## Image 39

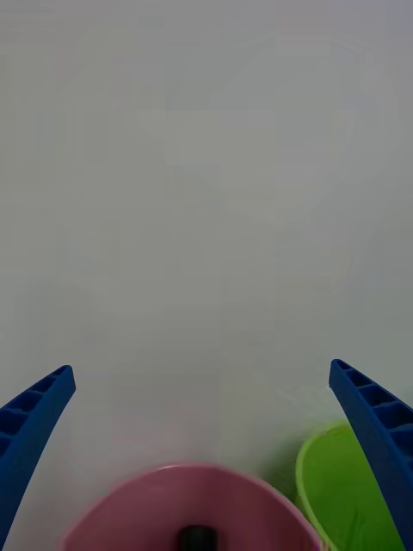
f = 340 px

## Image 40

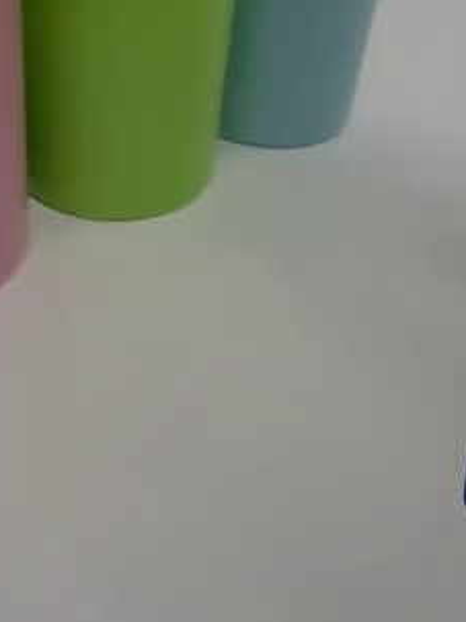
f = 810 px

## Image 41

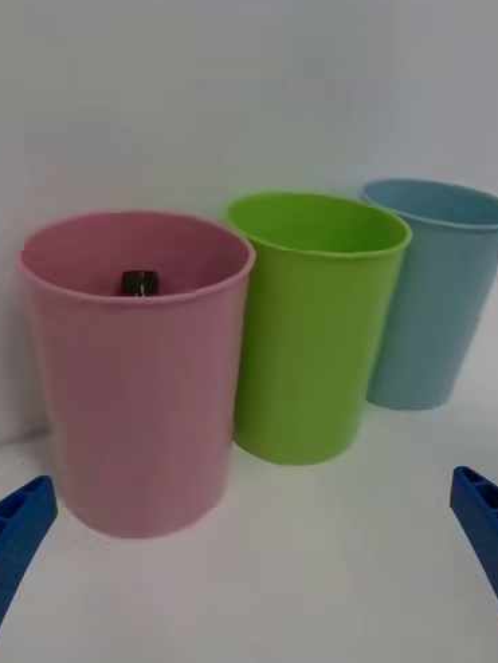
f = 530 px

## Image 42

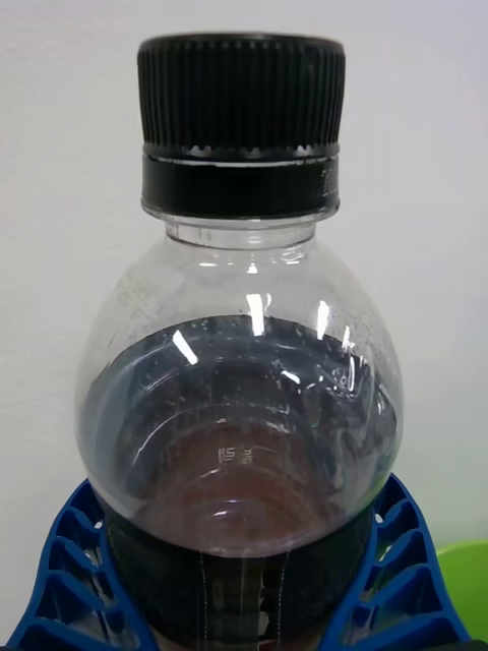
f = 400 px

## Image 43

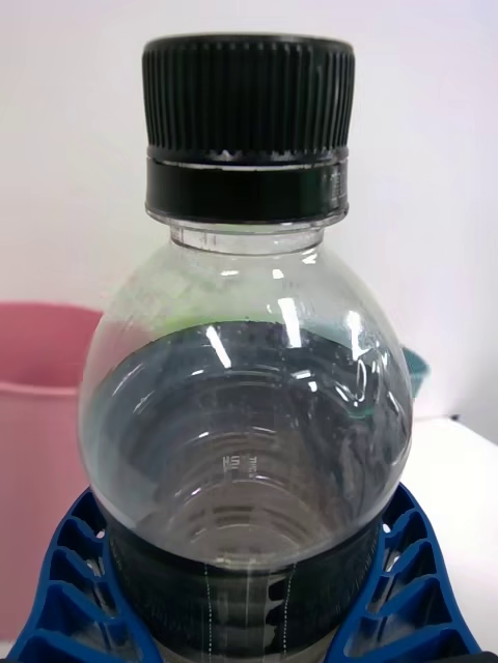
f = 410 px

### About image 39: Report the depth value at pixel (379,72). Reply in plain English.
Around 28.2cm.

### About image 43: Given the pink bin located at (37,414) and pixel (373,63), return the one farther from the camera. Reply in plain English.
Pixel (373,63) is more distant.

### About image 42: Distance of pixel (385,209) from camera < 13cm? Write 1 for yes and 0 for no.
0

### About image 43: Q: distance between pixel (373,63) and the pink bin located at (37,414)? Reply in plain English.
48.3cm

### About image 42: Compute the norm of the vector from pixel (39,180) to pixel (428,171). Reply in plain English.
Estimated: 22.5cm.

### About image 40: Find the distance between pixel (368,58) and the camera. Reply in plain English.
I'd estimate 79.5cm.

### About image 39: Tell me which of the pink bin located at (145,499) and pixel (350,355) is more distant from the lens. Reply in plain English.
I'd go with pixel (350,355).

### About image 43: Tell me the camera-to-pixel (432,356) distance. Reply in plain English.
76.1cm, roughly.

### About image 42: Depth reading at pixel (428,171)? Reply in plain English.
23.9cm, roughly.

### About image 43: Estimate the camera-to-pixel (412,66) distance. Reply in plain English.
Its depth is about 47.0cm.

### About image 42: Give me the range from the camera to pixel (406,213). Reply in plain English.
About 23.8cm.

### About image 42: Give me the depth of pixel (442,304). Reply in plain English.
It's roughly 24.2cm from the lens.

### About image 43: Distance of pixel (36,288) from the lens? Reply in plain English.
I'd estimate 37.2cm.

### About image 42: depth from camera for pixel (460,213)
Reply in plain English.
Somewhere near 23.8cm.

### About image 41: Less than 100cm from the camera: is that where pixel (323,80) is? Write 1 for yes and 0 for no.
1

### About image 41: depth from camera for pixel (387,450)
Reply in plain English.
It's roughly 53.8cm from the lens.

